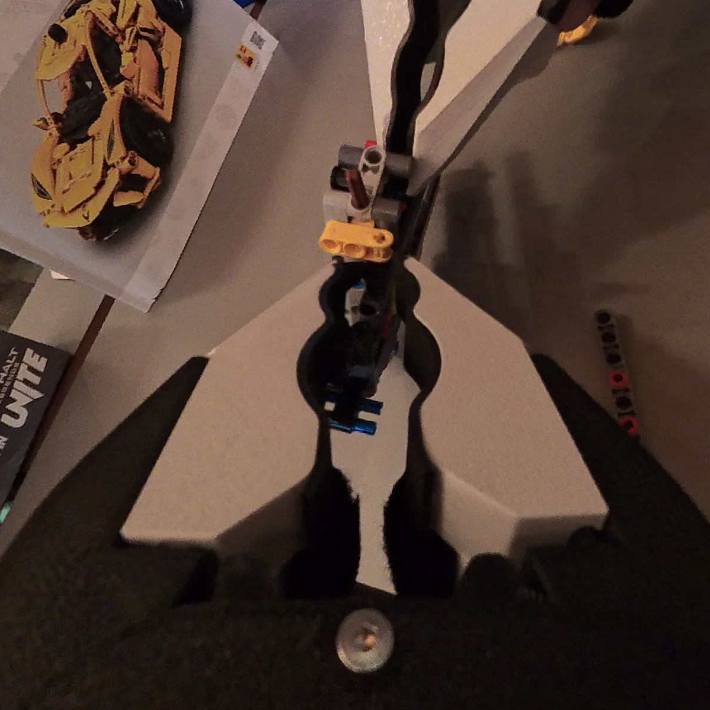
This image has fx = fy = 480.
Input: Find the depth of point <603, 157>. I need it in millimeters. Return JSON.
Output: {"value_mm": 198}
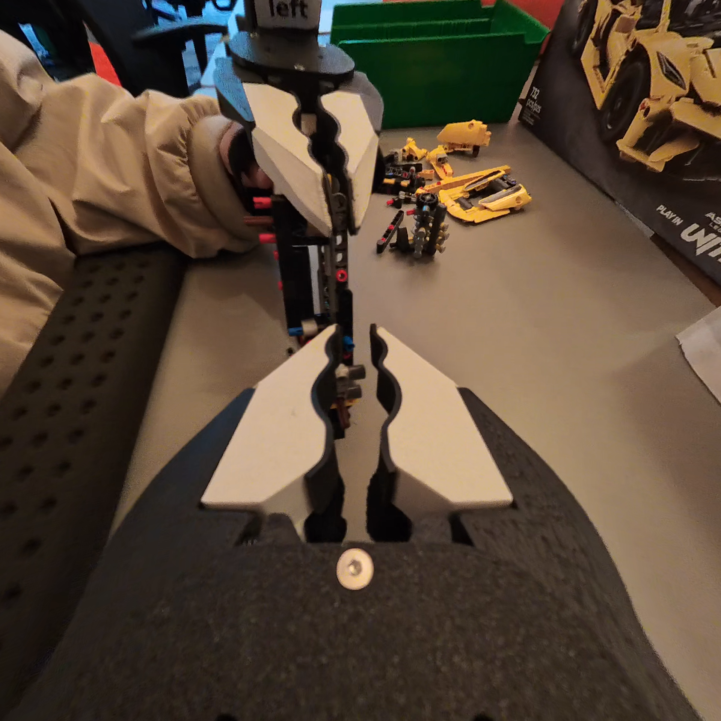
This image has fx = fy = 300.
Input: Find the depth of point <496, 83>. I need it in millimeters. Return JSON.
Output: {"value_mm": 434}
